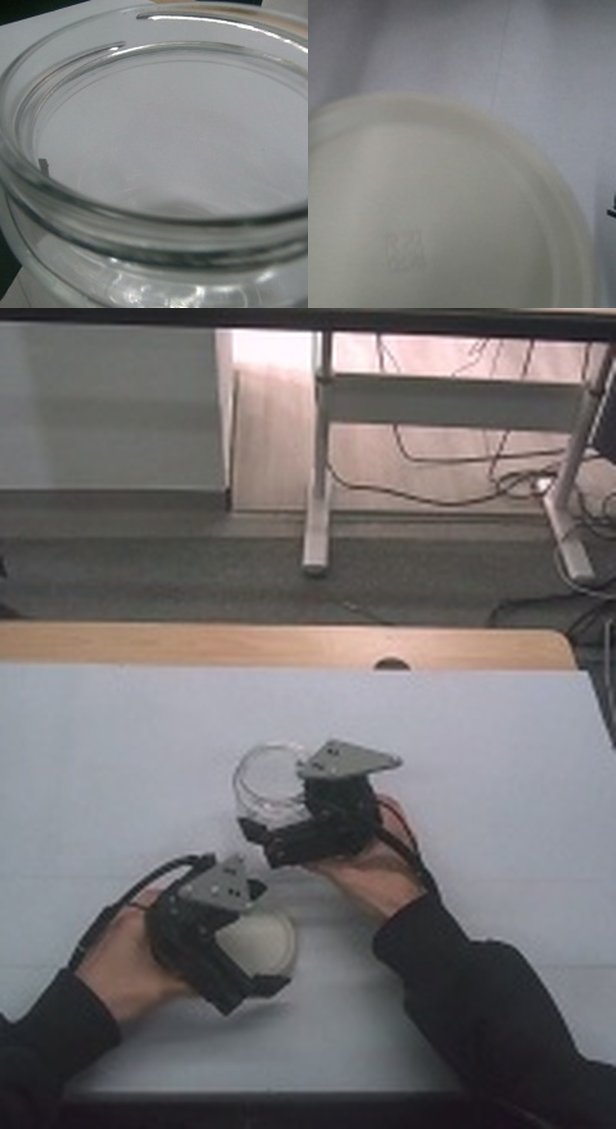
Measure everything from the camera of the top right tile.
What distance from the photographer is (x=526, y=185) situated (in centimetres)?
12.4

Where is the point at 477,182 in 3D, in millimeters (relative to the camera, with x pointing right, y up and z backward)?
(4, -8, -121)

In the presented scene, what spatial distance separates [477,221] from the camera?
115 millimetres

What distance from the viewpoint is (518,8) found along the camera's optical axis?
0.160 meters

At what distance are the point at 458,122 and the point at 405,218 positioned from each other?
3.6cm

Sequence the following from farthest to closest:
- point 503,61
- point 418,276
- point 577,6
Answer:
1. point 577,6
2. point 503,61
3. point 418,276

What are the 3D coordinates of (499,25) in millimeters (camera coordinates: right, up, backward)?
(13, 46, -153)

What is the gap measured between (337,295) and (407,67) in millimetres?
75

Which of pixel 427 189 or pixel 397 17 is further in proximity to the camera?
pixel 397 17

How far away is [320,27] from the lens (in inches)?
5.27

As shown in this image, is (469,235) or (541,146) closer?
(469,235)

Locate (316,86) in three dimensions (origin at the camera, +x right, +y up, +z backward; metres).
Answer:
(-0.045, 0.021, -0.122)

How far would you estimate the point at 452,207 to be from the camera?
0.377ft

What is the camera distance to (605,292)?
115mm

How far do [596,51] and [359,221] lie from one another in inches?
4.17

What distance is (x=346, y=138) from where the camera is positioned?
11.6 cm

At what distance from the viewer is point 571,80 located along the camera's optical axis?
0.149 meters

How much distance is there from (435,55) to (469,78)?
1.4 cm

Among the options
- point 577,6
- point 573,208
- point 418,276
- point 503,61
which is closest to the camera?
point 418,276

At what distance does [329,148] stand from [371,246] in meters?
0.031

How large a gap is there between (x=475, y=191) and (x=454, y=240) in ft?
0.053

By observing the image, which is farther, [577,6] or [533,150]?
[577,6]

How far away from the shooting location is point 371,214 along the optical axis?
0.108 meters
